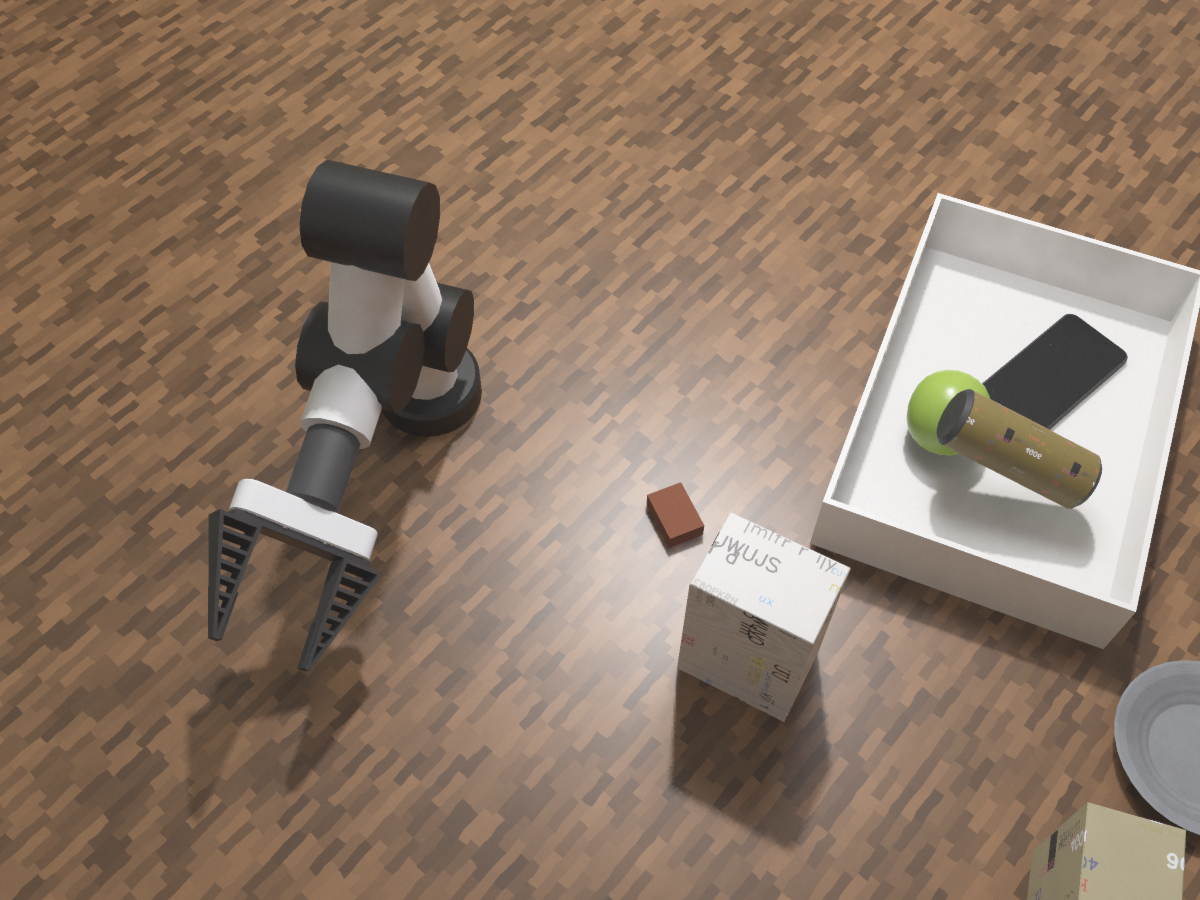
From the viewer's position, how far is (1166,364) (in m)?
1.192

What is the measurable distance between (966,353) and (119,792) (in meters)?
0.855

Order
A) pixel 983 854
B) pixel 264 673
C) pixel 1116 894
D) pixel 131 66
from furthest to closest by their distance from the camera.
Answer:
pixel 131 66, pixel 264 673, pixel 983 854, pixel 1116 894

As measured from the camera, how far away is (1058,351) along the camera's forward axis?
1214 mm

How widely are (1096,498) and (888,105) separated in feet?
1.724

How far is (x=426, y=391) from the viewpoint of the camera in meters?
1.141

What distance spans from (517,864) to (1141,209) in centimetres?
93.1

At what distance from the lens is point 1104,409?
1188mm

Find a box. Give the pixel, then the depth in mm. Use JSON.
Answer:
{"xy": [758, 615], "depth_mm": 902}

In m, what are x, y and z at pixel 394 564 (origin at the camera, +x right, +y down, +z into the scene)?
(-0.180, 0.101, 1.101)

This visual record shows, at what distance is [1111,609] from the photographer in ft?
3.311

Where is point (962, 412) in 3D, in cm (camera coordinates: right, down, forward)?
(30.3, -3.1, 105.0)

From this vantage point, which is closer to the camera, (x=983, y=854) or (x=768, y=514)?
(x=983, y=854)

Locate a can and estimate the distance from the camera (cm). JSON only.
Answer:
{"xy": [1019, 449], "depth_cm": 105.2}

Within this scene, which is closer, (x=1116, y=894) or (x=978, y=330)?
(x=1116, y=894)

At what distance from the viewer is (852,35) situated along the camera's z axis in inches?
57.93

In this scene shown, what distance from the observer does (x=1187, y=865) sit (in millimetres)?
967

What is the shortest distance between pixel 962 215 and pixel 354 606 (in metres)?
0.707

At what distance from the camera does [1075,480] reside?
3.470ft
